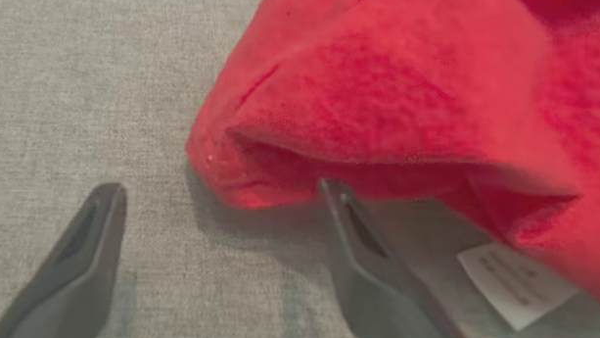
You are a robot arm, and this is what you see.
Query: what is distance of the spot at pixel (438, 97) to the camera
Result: 0.094 meters.
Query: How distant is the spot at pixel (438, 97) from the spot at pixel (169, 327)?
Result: Best guess: 0.088 meters.
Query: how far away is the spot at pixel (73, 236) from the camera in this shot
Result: I'd estimate 0.083 meters.
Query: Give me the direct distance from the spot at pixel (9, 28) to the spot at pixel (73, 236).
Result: ~0.131 meters
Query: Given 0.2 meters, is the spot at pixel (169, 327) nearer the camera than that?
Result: Yes.
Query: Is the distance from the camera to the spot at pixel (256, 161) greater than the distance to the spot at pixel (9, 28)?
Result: No.
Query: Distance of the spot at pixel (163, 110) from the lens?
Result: The camera is 0.163 meters from the spot at pixel (163, 110).
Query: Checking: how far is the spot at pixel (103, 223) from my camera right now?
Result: 0.087 meters.
